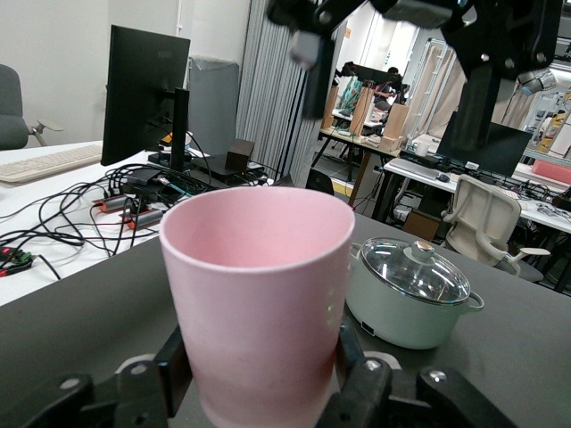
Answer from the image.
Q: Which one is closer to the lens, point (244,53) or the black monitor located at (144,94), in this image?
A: Looks like the black monitor located at (144,94).
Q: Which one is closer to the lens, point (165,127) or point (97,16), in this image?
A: Looks like point (165,127).
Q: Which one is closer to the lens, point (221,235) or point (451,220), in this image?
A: Looks like point (221,235).
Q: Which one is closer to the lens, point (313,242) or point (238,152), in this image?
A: Looks like point (313,242).
